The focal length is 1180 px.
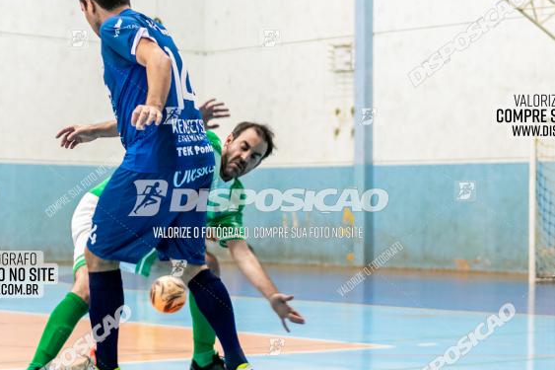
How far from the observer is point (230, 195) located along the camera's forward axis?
6.45 meters

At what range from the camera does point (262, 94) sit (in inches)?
969

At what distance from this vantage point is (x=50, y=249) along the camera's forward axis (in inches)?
905

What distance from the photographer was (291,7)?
24.0m

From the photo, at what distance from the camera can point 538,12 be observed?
19.6 meters

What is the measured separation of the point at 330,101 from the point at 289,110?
1247 mm

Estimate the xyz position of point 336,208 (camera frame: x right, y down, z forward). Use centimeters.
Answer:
(117, 47, 2338)

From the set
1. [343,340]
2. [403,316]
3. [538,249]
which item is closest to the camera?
[343,340]

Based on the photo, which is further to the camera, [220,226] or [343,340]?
[343,340]

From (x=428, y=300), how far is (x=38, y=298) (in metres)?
4.57

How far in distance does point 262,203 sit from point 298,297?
1113 cm

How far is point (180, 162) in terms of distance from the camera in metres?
5.85

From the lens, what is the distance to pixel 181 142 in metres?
5.86

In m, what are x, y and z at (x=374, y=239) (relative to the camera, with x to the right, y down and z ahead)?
(1.84, 1.03, 22.45)

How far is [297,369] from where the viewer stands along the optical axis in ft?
24.5

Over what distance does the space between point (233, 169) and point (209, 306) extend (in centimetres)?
78

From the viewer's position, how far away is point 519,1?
64.8 feet

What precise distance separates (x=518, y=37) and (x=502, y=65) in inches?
21.2

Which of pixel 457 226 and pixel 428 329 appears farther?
pixel 457 226

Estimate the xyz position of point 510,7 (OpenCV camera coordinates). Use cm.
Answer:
(397, -303, 2023)

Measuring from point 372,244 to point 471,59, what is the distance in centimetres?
406

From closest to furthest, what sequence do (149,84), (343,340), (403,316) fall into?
(149,84)
(343,340)
(403,316)

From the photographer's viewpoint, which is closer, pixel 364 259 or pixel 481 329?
pixel 481 329
